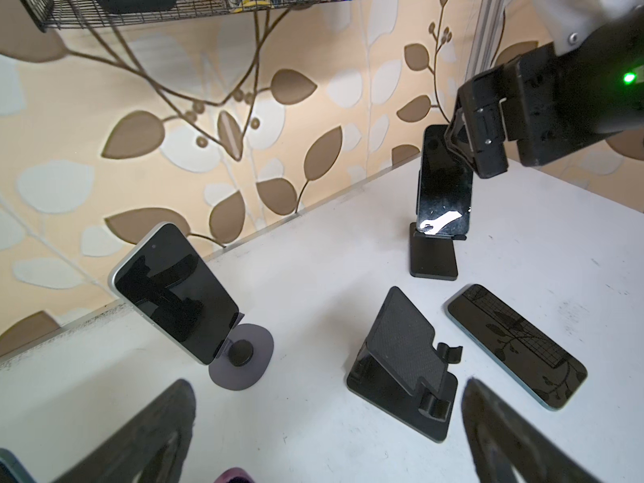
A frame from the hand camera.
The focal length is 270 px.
What is the true 3D distance from the spot at pixel x=104, y=410 to the spot at pixel x=165, y=136 (m)? Digits only.
0.342
I want to know how far the spot at pixel x=433, y=70 is from the camera. Use m. Digits only.
0.592
How much distance separates the camera from the spot at pixel x=228, y=34 (m)? Digits only.
0.369
The spot at pixel x=137, y=117 is how far from the camera (m)? Digits only.
0.365
How far is the spot at pixel x=433, y=70 from the spot at pixel x=137, y=117 (m)? Digits only.
0.581
What depth does the camera see the spot at pixel x=104, y=410 at (m)? Digits only.
0.340
depth of the spot at pixel x=165, y=136
Use m. Digits only.
0.393
What's the range from the camera to the spot at pixel x=263, y=410 (m)? Digits only.
0.317
